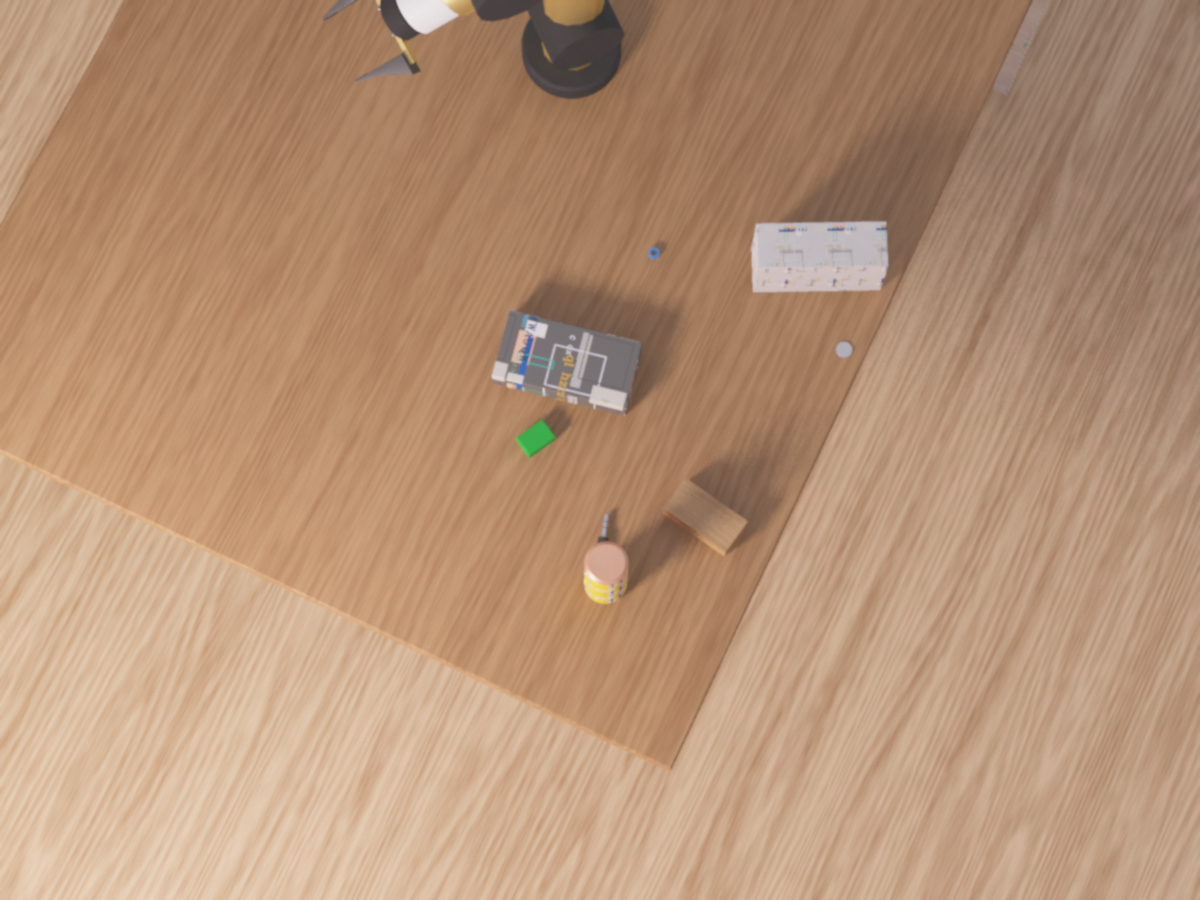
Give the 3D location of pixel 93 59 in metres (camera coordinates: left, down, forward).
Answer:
(0.659, -0.508, 3.602)

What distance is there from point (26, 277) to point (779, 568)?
1.300 metres

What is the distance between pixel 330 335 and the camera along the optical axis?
351.7cm

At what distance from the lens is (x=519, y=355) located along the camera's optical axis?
11.395 feet

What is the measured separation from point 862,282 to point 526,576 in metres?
0.565

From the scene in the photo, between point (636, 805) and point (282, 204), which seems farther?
point (636, 805)

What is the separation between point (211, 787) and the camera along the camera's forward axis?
4.165 m

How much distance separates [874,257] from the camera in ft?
11.279

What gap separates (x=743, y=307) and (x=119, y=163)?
82.5 centimetres

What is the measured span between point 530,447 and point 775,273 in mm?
376

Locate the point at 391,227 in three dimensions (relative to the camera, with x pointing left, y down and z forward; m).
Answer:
(0.268, -0.285, 3.551)

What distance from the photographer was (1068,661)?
13.840 ft

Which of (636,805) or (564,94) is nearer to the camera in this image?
(564,94)

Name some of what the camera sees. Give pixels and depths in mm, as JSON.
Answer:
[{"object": "box", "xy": [819, 256], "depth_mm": 3438}]

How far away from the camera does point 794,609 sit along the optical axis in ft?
13.893

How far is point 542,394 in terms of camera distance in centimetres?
349.3

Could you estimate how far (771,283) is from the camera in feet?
11.475
